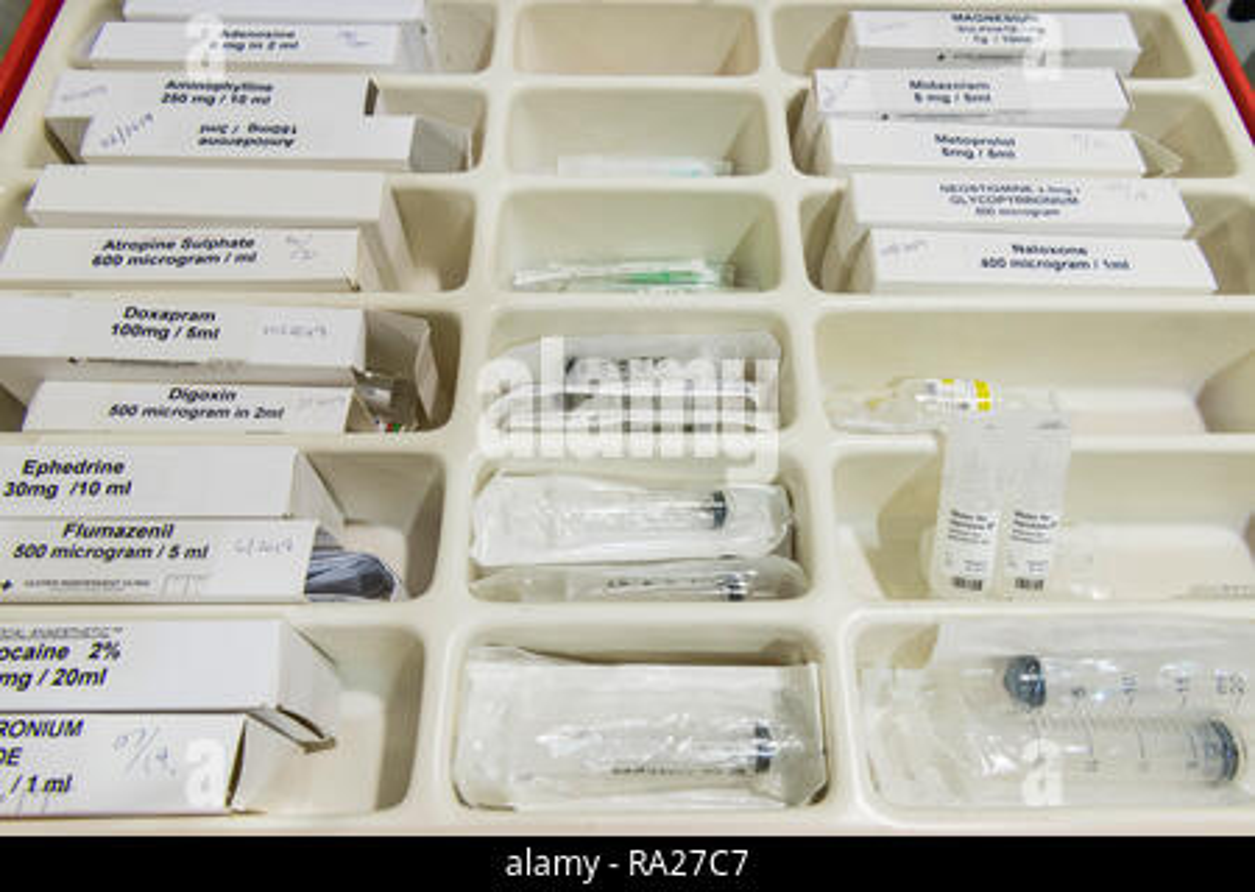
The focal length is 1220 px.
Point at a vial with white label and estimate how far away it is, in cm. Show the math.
Location: (969, 508)
Edges: (960, 597), (977, 416)
Apparent size = sqrt((977 - 960)^2 + (597 - 416)^2) = 182 px
Physical size: about 6.5 cm
Depth = focal length * physical size / apparent size = 1220 * 6.5 / 182 = 43.6 cm
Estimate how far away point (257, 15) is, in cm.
53.3
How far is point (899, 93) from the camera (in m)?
0.518
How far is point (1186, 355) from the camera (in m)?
0.491
